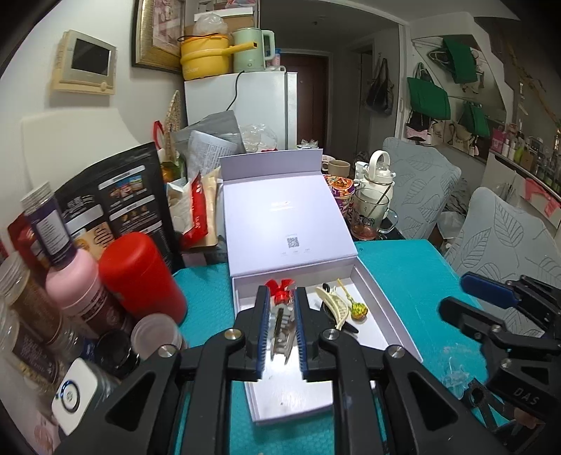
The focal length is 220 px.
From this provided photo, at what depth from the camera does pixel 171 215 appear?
0.386 m

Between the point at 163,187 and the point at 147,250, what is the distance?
12.9 centimetres

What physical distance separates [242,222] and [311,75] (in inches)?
148.87

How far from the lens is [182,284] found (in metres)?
0.383

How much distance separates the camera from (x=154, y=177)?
1.016ft

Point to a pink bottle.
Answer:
[75, 280]

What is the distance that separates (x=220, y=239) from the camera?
0.405 m

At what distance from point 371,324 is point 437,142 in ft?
6.947

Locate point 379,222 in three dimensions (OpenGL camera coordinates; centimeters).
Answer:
(24.1, 3.6, -47.9)

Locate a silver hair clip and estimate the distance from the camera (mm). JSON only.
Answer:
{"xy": [280, 329], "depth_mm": 279}

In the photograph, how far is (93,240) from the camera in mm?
254

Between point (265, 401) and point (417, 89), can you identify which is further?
point (417, 89)

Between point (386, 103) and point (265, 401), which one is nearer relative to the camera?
point (265, 401)

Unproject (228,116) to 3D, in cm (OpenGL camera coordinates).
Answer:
(-12.9, 30.9, -48.1)

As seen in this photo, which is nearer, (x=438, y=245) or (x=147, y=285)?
(x=147, y=285)

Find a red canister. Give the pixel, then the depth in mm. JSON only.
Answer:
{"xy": [140, 276], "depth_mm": 237}

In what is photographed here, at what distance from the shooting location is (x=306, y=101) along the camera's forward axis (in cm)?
320.3

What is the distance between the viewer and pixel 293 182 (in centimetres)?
45.1

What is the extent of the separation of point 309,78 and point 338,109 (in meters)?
0.785

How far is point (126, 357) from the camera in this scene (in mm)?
191
